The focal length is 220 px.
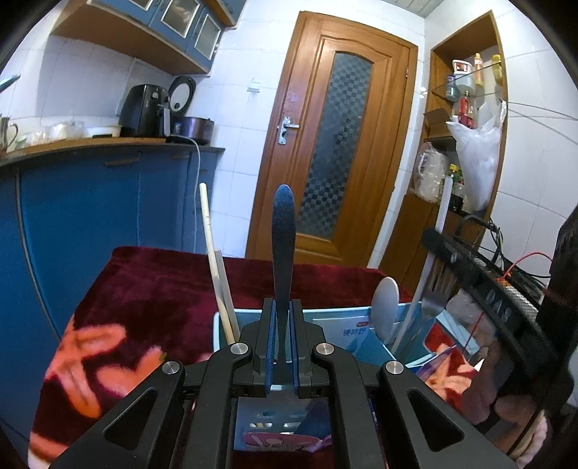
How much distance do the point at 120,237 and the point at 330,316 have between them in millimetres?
750

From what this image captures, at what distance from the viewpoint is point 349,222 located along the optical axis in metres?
1.42

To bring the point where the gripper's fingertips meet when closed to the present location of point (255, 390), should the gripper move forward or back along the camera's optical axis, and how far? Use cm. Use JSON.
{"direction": "back", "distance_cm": 6.7}

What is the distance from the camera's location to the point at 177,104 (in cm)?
106.8

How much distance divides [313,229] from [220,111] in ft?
3.30

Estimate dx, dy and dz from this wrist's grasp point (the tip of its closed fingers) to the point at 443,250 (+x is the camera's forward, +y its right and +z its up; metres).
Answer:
(0.009, 0.122, 0.032)

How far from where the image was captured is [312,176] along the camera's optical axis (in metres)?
1.33

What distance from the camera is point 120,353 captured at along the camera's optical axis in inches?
6.55

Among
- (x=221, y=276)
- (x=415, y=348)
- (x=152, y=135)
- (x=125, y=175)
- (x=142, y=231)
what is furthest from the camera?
(x=152, y=135)

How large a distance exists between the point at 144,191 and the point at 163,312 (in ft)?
2.12

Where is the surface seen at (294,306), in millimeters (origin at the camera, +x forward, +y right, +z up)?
(108, 5, -30)

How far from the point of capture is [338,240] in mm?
1468

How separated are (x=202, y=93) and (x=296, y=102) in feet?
2.09

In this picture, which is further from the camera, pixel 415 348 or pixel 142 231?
pixel 142 231

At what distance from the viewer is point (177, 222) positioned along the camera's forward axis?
102.0 centimetres

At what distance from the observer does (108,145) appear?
16.58 inches

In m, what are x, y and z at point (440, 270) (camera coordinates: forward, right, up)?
(0.166, 0.141, -0.021)

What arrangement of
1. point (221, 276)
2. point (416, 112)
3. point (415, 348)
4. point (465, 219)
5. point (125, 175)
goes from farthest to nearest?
point (416, 112) > point (125, 175) > point (465, 219) > point (415, 348) > point (221, 276)

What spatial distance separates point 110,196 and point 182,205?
0.52 meters

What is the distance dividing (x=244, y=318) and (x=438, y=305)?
172mm

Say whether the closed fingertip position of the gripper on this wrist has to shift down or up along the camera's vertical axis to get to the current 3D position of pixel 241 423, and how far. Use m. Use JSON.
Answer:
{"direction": "down", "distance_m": 0.072}

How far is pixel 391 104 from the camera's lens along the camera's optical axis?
43.15 inches

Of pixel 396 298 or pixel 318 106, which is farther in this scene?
pixel 318 106

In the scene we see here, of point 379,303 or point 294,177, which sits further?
point 294,177

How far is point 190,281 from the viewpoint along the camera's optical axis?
0.32m

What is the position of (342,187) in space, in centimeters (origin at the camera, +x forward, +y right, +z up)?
(134.1, 36.5, 37.8)

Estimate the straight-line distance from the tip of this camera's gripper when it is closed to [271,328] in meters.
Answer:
0.04
